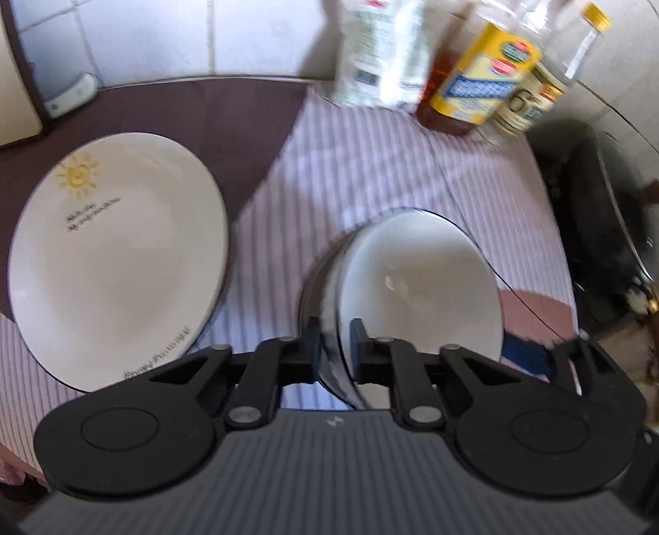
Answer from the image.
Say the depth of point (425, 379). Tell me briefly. Point (425, 379) has a depth from the camera of 0.074 metres.
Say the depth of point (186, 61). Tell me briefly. Point (186, 61) has a depth from the camera of 0.273 metres.
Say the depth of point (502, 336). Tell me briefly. Point (502, 336) has a depth from the camera of 0.160 metres.
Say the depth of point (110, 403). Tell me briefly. Point (110, 403) has a depth from the camera of 0.054 metres.
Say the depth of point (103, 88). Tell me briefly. Point (103, 88) has a depth from the camera of 0.264 metres.
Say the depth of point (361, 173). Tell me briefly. Point (361, 173) has a depth from the camera of 0.297 metres.
